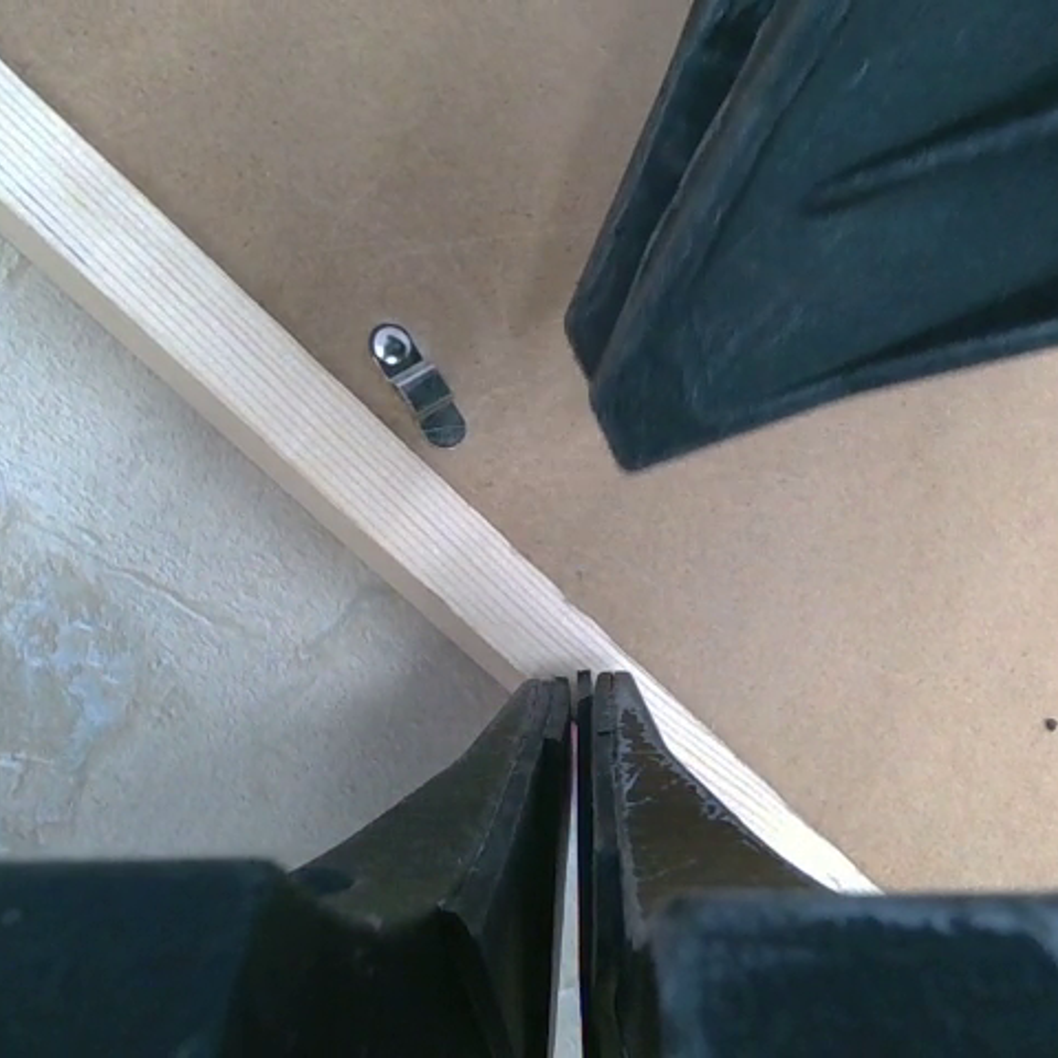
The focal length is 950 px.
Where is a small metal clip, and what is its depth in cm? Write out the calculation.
Pixel: (411, 373)
Endpoints: (381, 327), (458, 443)
Apparent size = √((458 − 381)² + (443 − 327)²) = 139 px
Real size ≈ 2.2 cm
Distance from the camera = focal length × real size / apparent size = 950 × 2.2 / 139 = 15.0 cm
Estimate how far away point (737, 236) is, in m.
0.100
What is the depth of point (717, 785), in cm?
16.5
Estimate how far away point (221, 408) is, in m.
0.135
